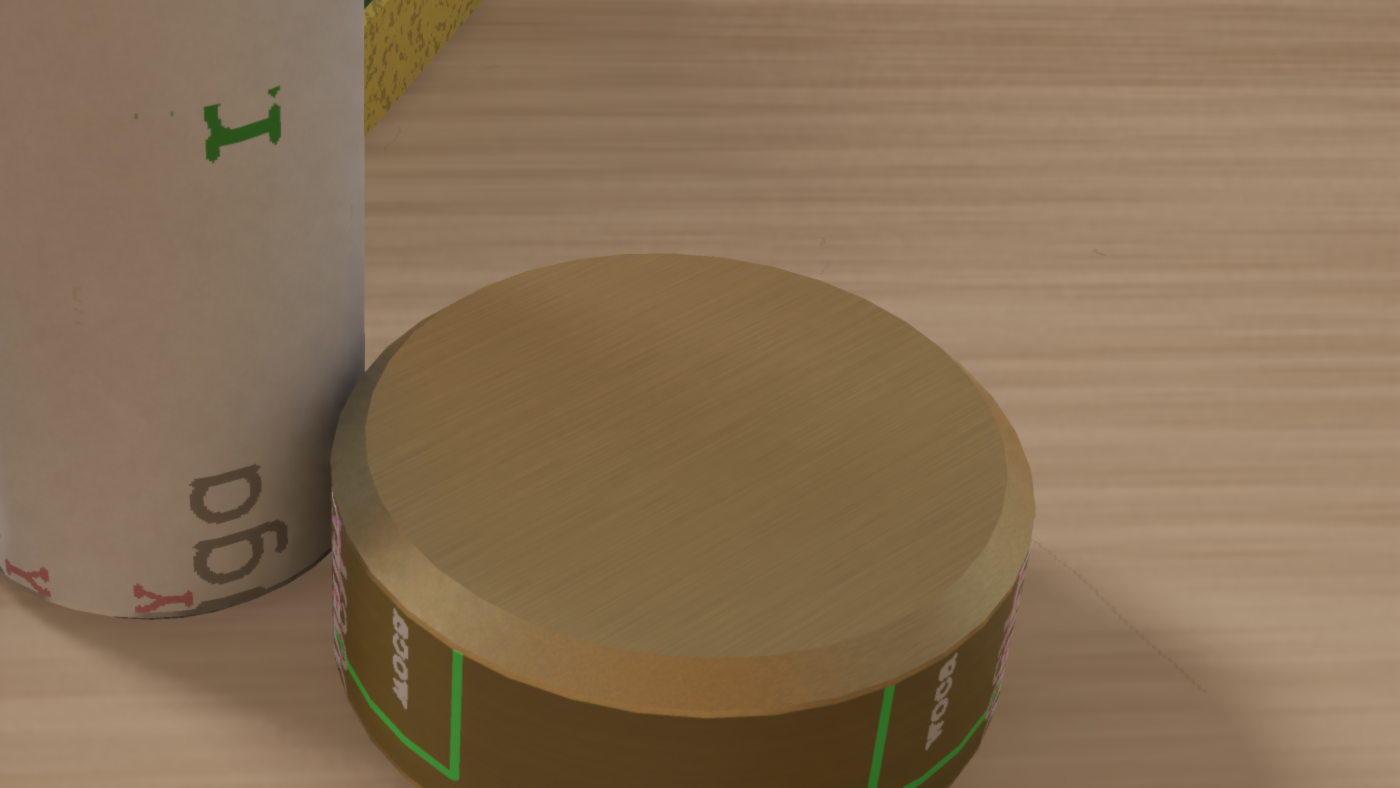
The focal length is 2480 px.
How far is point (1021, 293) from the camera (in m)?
0.389
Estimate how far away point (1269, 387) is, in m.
0.375
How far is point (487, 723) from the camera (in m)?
0.276
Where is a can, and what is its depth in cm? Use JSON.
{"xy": [674, 537], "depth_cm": 28.3}
